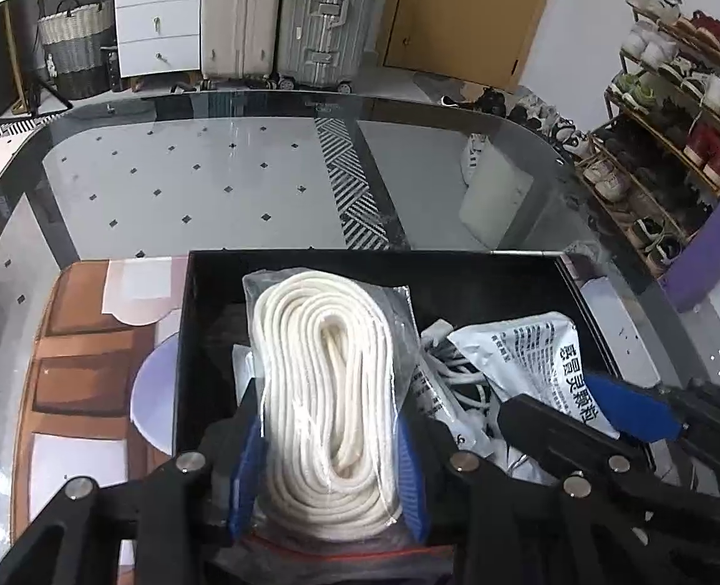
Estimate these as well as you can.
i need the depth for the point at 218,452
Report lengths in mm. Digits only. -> 81
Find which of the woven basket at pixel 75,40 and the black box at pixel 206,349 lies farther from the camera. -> woven basket
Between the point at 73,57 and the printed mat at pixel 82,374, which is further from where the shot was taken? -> point at 73,57
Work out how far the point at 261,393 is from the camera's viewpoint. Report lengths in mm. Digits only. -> 106
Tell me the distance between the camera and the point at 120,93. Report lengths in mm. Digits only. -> 1221
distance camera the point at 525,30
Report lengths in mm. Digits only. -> 1722
